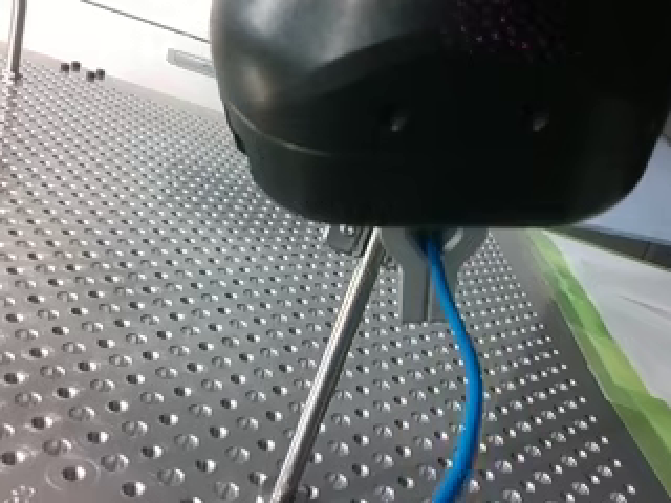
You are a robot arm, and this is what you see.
Query: Find the depth of point (460, 374).
Result: 0.363m or so.
Query: Tell me how far into the scene the thin upright post at (328, 382) sits, measured from the camera.
Result: That's 0.211m.
Query: What is the true 3D distance from the thin upright post at (328, 382) to point (460, 374)?
Result: 0.172m or so.
Query: Please report the distance between the lens and point (659, 384).
Result: 0.444m, roughly.
Query: Which sits further from the lens, point (244, 405) or point (152, 216)?
Result: The farther one is point (152, 216).
Query: Between point (244, 405) and point (242, 382), how far is it?
Result: It's about 0.019m.
